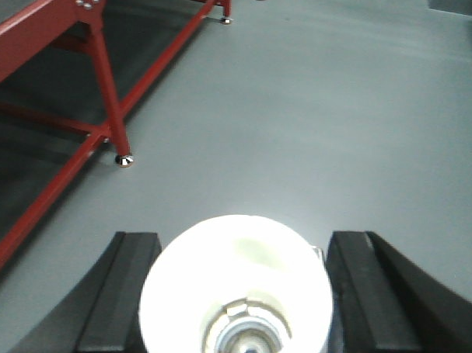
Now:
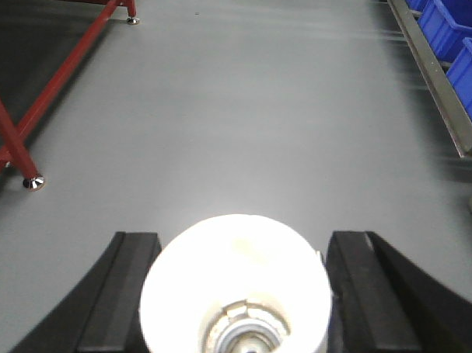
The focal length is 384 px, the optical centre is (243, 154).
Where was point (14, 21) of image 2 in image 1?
[121, 10]
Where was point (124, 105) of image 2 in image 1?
[210, 99]
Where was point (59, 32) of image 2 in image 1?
[159, 25]
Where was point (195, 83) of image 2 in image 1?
[278, 87]
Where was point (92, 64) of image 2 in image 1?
[185, 57]
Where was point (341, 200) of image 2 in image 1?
[416, 225]
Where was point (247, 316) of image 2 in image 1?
moved
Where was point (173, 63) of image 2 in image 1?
[260, 65]
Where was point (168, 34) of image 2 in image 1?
[258, 36]
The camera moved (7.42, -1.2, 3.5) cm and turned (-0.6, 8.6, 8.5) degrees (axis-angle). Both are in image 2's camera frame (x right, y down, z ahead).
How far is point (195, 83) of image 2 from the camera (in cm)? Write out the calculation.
Same point in image 1: (278, 87)
Lens distortion: small
With the camera's turn undone = (278, 87) rotated by (0.6, -8.6, -8.5) degrees = (210, 83)
Parallax in x = 210 - 195 = 15 px
Pixels from centre = 210 - 243 = -33 px
Depth = (focal length * move right - pixels from centre * move ahead) / parallax = (384 * 7.42 - (-33) * 3.5) / 15 = (2849.28 - (-115.5)) / 15 = 2964.78 / 15 = 197.7 cm
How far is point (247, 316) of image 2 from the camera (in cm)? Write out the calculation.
Same point in image 1: it moved, so can't triangulate
Depth: about 11.7 cm
